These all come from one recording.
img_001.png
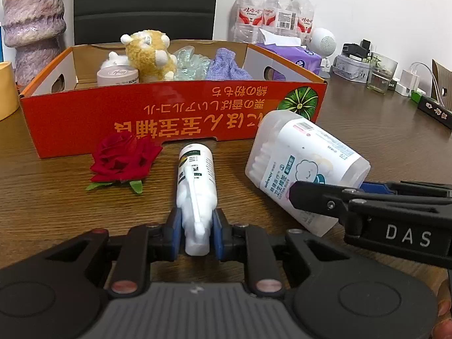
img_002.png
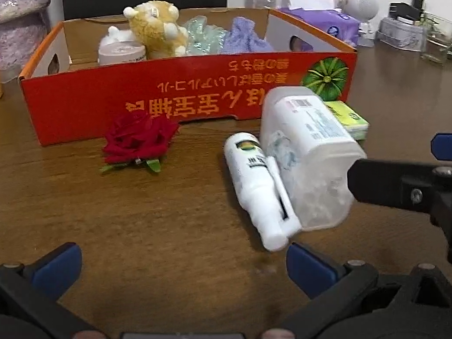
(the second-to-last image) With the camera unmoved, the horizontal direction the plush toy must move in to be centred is right.
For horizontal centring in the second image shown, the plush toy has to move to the right.
